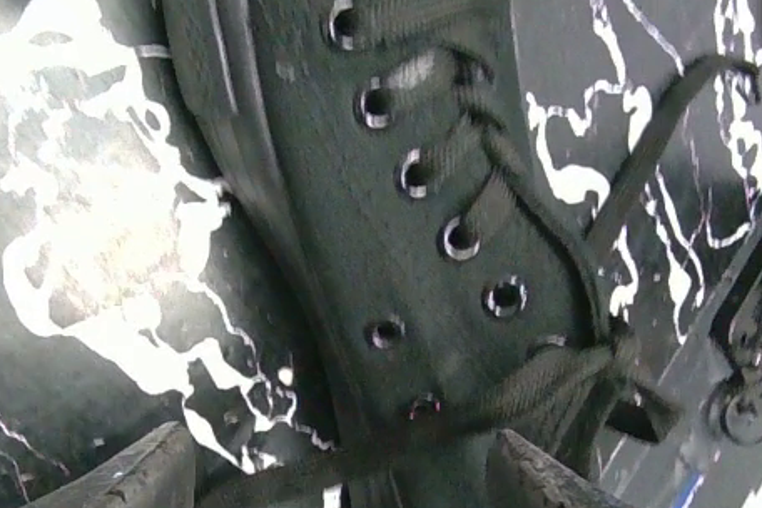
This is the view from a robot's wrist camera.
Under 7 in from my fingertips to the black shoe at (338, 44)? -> Yes
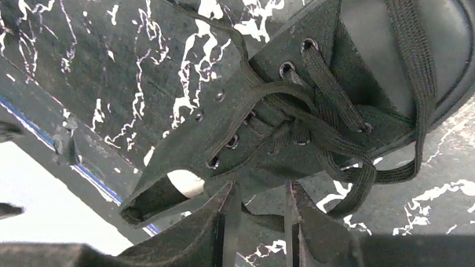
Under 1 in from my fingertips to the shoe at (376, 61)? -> No
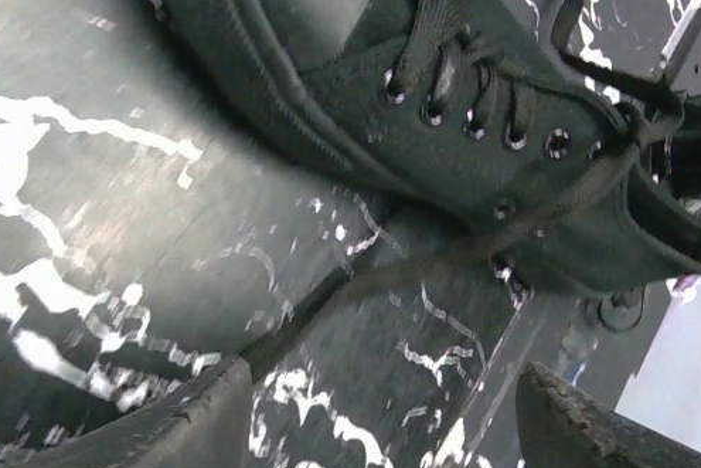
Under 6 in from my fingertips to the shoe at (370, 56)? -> Yes
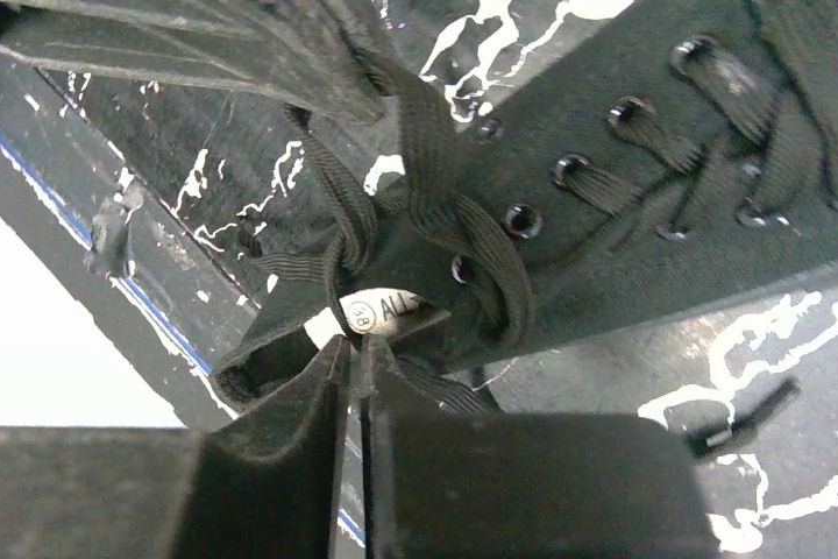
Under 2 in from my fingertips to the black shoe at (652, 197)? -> No
